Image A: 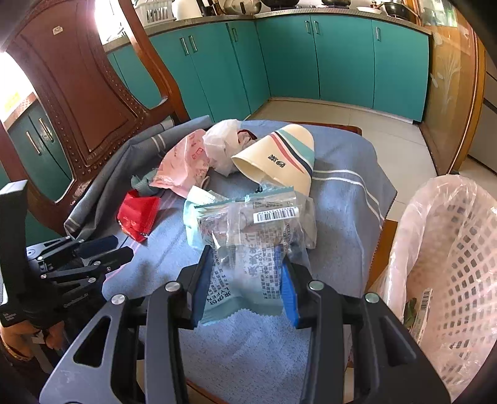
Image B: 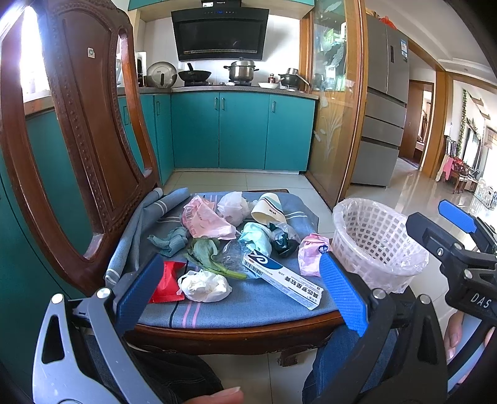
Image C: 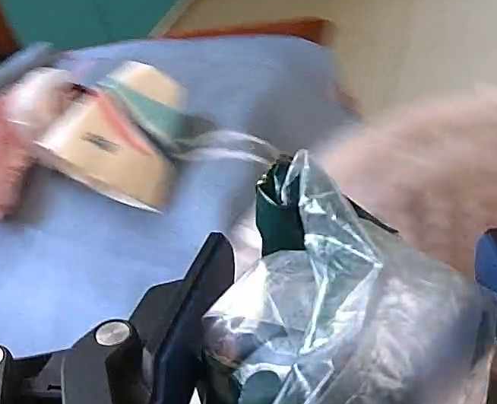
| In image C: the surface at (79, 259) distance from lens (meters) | 0.295 |
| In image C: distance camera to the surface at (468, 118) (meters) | 0.202 |
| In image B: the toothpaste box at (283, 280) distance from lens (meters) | 0.255 |
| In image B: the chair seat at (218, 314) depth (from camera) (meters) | 0.241 |
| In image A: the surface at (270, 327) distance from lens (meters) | 0.129 |
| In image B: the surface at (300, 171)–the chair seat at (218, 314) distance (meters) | 1.739 |
